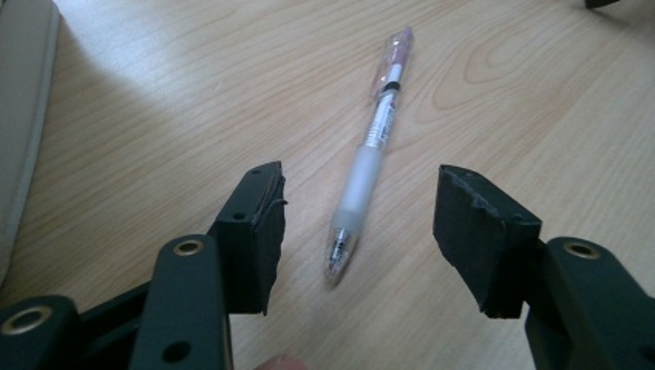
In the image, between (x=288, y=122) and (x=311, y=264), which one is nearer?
(x=311, y=264)

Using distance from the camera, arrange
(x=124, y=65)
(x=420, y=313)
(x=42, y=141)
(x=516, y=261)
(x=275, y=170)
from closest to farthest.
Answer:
(x=516, y=261)
(x=275, y=170)
(x=420, y=313)
(x=42, y=141)
(x=124, y=65)

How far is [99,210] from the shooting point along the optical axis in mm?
125

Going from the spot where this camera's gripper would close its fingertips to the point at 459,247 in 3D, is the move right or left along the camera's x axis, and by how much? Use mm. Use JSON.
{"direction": "right", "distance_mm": 23}

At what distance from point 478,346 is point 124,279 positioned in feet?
0.391

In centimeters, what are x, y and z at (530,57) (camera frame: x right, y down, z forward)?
(11.8, -7.4, 19.3)

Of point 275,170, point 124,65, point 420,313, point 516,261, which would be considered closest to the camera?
point 516,261

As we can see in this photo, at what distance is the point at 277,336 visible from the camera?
4.17 inches

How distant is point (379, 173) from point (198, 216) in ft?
0.244

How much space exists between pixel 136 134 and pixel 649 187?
227mm

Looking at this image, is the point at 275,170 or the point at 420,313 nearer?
the point at 275,170

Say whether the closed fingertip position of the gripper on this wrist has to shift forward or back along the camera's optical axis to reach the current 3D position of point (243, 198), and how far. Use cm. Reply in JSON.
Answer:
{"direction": "back", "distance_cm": 3.4}

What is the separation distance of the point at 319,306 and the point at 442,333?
0.041m

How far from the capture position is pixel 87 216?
124 millimetres

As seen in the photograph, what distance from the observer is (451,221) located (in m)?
0.088

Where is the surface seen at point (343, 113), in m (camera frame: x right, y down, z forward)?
(0.008, -0.034, 0.160)

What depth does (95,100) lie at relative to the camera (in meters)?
0.154

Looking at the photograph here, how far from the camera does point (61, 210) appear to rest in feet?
0.407

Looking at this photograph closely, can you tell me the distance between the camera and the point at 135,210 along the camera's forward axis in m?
0.126

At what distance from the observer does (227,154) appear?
142 millimetres

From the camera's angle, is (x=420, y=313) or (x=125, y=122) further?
(x=125, y=122)

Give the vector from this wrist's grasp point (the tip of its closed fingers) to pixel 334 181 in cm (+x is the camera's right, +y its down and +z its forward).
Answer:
(-0.7, -0.4, 2.7)

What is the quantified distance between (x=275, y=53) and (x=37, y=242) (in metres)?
0.134

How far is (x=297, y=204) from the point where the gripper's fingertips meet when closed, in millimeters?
30

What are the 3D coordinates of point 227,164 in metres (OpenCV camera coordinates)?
(-0.042, -0.009, 0.140)

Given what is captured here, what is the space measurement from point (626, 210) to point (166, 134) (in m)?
0.200

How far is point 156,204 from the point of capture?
0.420 ft
